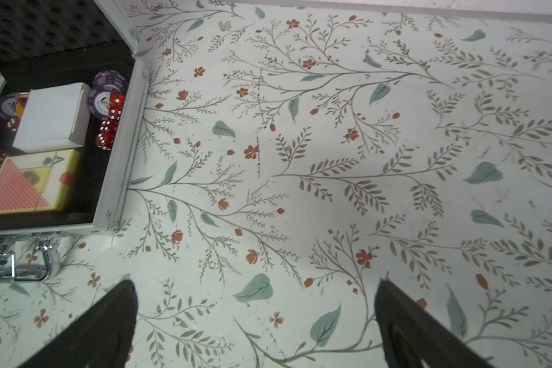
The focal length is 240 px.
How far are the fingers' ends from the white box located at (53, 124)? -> roughly 32.7 cm
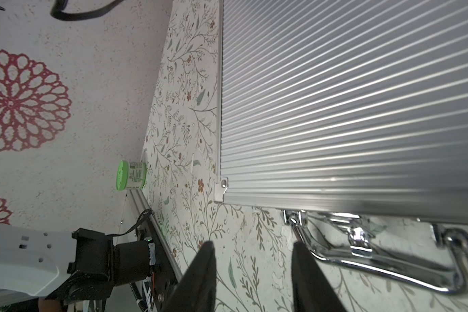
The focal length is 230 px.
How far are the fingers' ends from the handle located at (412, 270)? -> roughly 10.6 cm
